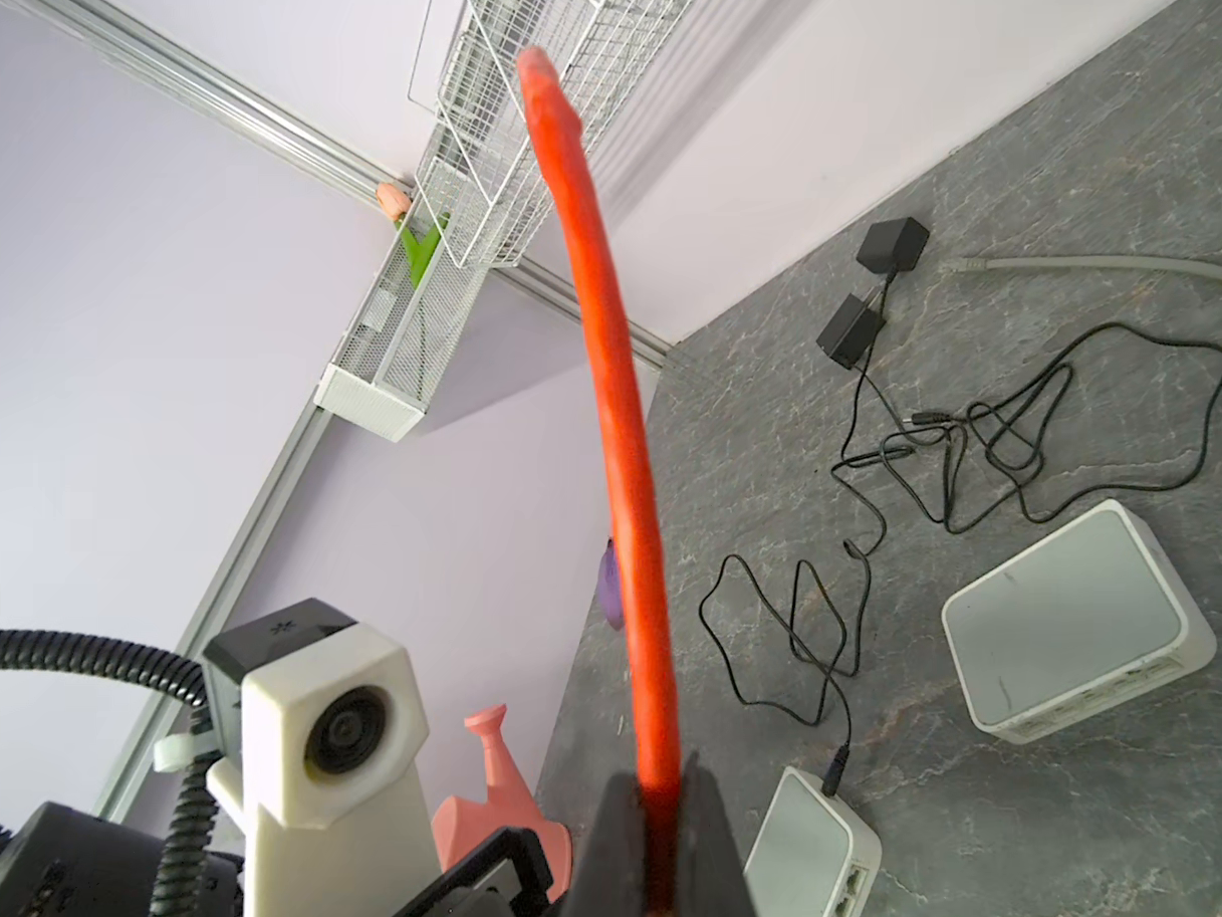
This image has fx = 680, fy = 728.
- From the image, estimate how long the white rectangular plastic switch seen at (1075, 629) really is. Give it in centimeters.
= 10.6
